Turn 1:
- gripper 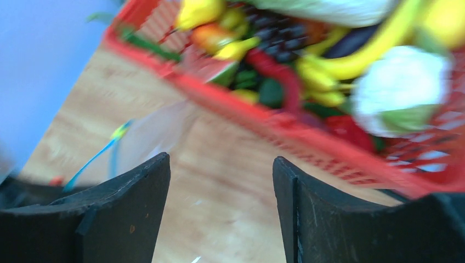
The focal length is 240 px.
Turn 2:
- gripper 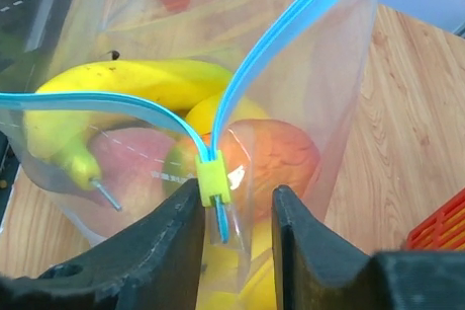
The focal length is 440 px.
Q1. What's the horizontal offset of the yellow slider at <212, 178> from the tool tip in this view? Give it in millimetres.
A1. left by 6 mm

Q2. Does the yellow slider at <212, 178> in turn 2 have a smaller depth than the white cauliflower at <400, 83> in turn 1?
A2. yes

